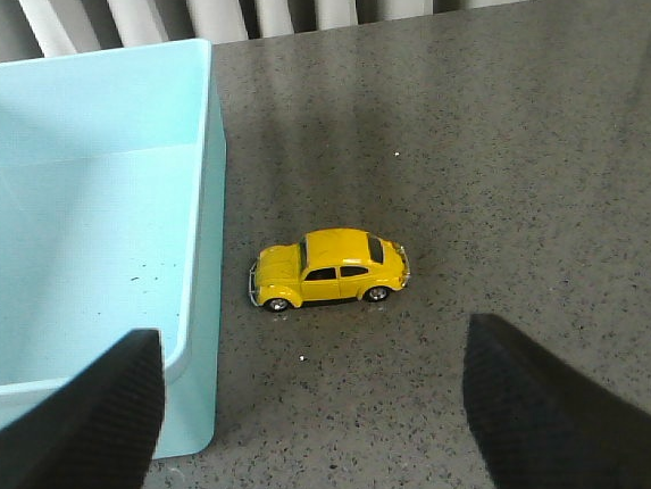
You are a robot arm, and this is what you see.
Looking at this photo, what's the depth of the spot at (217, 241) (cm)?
39.5 cm.
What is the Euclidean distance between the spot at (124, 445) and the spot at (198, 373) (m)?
0.186 m.
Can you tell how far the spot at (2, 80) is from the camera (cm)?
46.5 cm.
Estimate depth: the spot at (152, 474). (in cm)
32.0 cm.
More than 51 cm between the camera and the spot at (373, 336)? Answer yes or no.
No.
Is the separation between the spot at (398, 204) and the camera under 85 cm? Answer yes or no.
Yes.
